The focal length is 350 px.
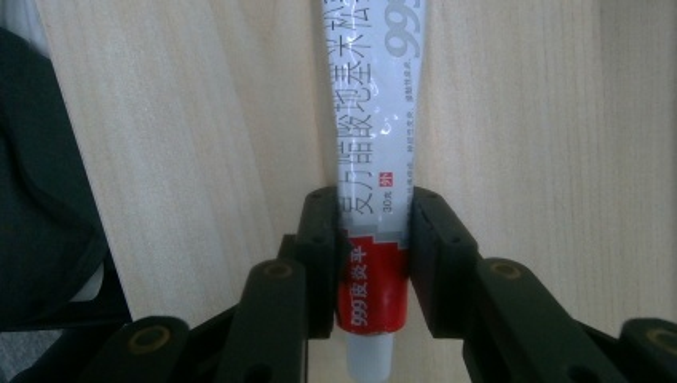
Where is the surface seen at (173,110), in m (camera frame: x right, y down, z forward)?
(-0.048, -0.024, 0.101)

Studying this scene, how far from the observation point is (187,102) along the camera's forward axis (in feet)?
0.331

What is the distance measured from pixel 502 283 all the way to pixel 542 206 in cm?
5.9

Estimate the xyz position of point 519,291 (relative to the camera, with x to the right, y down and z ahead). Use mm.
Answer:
(32, 18, 62)

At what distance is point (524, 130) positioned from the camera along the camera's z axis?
4.12 inches

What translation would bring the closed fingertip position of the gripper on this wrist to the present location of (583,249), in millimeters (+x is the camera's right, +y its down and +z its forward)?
(72, 13, 1)

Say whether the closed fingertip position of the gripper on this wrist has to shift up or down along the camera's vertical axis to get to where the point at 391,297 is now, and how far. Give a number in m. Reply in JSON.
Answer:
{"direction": "down", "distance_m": 0.019}

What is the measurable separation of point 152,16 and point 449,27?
8.3 cm

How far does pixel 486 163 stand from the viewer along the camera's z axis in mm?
107

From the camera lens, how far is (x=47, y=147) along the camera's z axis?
0.608ft

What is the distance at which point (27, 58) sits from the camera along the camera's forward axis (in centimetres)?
17.4

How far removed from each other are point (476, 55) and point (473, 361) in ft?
0.265

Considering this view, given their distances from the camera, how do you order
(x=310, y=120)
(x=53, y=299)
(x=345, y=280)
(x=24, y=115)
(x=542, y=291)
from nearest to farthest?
(x=542, y=291) < (x=345, y=280) < (x=310, y=120) < (x=24, y=115) < (x=53, y=299)

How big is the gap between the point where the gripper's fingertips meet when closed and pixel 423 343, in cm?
5.1

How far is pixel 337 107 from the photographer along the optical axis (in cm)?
7.2

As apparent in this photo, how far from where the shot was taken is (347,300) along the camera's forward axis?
0.084 meters

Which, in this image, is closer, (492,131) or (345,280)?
(345,280)

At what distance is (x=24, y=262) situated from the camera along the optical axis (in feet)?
0.639

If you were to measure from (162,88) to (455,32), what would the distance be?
86 mm

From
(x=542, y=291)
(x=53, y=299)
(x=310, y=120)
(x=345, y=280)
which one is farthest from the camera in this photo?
(x=53, y=299)

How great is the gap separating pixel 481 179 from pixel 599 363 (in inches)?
2.62

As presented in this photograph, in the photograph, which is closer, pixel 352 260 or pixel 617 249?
pixel 352 260

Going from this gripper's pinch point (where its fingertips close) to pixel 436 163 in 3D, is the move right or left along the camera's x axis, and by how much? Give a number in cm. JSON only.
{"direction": "right", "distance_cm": 2.1}

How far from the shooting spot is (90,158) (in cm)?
10.4

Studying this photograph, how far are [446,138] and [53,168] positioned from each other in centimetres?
20.7

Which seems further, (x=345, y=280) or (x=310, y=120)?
(x=310, y=120)

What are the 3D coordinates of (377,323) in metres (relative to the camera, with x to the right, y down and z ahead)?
(0.010, 0.032, 0.083)
